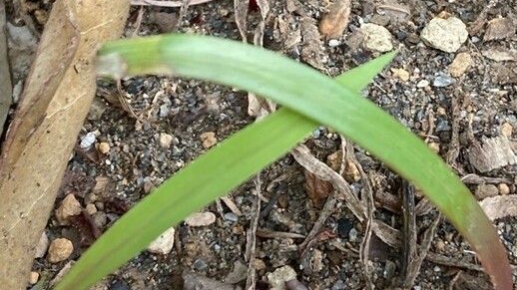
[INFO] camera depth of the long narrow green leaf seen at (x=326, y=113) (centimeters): 25.2
